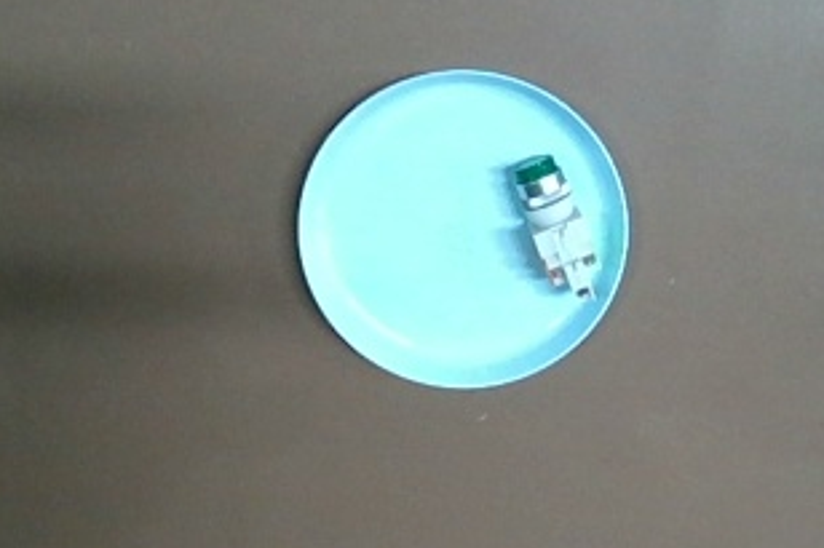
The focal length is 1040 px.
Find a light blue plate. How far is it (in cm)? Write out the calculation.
Pixel: (418, 255)
Opposite edges: (298, 228), (627, 228)
Span in the image = 627 - 298 = 329 px
True span ≈ 18.5 cm
Distance = focal length × true span / span in the image = 1040 × 18.5 / 329 = 58.5 cm
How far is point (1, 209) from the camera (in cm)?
59.3
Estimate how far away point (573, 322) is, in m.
0.602
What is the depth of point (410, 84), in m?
0.557
